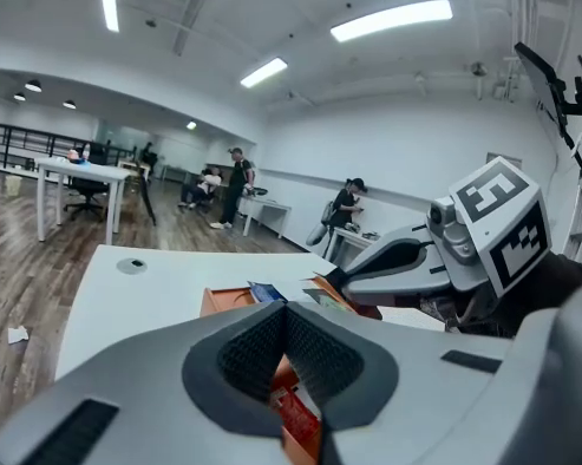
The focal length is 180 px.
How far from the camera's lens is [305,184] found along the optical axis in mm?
3574

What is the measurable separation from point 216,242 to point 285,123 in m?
3.358

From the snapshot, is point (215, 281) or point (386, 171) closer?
point (215, 281)

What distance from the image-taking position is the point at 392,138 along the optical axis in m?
2.310

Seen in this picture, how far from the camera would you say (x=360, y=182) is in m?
2.513

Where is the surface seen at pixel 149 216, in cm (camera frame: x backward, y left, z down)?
(-243.7, 231.3, -22.0)

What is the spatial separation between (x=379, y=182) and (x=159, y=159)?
588.5 cm

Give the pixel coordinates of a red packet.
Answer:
(299, 420)

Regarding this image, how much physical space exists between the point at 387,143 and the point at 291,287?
2961 millimetres

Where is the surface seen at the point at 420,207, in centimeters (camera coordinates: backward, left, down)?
(-213.1, -176.9, -31.3)

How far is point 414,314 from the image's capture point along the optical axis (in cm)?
49.1

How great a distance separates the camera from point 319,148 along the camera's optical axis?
3.269 metres

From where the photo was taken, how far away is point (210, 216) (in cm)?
378.2

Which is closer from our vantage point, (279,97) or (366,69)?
(366,69)

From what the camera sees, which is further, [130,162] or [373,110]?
[130,162]

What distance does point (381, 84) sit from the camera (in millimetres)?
2116

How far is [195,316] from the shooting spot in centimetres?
26.8

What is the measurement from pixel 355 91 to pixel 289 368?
12.181 feet
